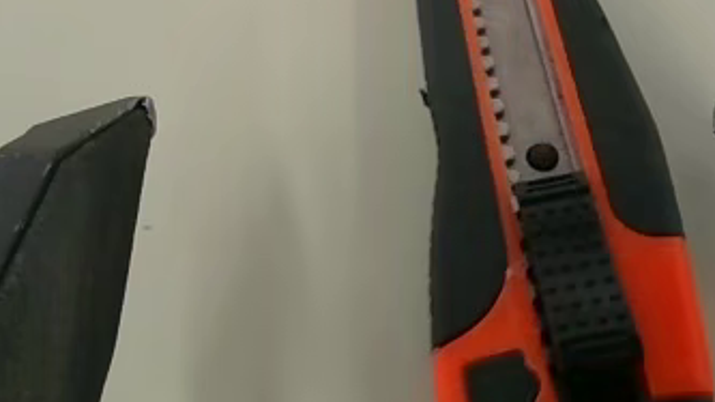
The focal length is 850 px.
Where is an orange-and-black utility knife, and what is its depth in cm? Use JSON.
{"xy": [567, 323], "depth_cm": 11.5}
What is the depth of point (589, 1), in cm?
15.2
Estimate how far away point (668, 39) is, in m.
0.165
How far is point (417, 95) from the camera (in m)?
0.169
